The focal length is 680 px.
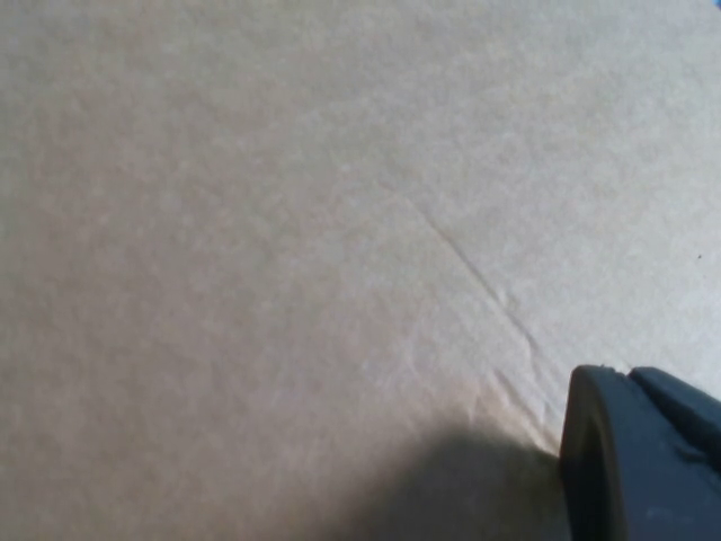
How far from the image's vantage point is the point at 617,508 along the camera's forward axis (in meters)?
0.08

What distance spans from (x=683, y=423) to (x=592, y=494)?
17mm

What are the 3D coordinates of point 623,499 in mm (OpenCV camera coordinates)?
(30, 26, 79)

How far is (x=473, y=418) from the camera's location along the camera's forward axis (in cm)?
12.6

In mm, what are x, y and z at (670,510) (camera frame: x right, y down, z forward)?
(35, 26, 78)

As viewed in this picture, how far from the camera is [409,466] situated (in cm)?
11.8

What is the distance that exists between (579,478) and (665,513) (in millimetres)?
32

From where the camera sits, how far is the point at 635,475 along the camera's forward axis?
0.277 ft

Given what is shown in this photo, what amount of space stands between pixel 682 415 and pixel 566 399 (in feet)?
0.11

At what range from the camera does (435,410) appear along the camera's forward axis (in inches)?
4.89

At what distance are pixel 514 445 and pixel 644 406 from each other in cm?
3.0

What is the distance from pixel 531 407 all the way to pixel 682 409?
0.03 m

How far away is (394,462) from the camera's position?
0.12m

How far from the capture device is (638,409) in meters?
0.10

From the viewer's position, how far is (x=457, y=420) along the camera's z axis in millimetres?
124

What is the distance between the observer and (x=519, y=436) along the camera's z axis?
127 millimetres

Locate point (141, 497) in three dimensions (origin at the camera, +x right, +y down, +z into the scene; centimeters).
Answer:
(-3.3, 3.3, 10.4)
